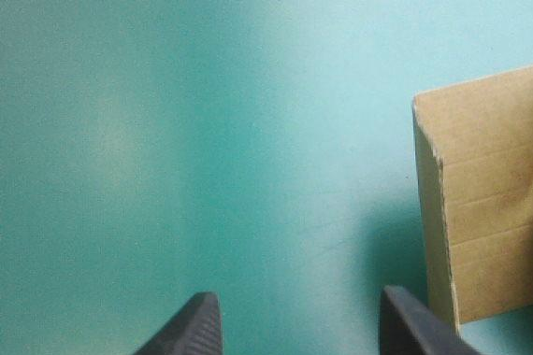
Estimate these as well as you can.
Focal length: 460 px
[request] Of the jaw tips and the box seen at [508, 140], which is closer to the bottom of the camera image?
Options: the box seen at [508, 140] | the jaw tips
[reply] the jaw tips
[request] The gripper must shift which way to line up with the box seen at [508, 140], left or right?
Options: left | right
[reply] right
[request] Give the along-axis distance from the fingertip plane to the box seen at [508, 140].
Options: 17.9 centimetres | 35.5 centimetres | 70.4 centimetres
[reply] 17.9 centimetres
